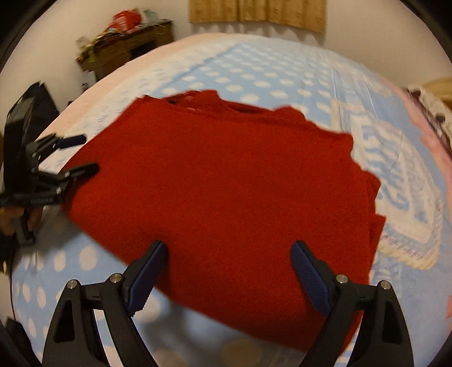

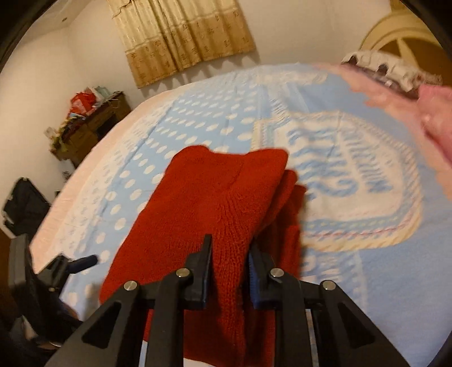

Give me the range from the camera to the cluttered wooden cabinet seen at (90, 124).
136.1cm
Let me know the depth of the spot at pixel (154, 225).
17.3cm
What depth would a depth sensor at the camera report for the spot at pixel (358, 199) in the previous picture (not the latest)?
13.8cm
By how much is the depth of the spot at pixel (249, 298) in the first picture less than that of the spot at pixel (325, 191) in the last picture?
9.9cm
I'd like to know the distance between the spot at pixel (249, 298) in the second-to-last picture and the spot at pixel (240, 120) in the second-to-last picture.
20.4cm
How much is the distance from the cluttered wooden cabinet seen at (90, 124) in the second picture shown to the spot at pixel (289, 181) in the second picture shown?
211.7cm
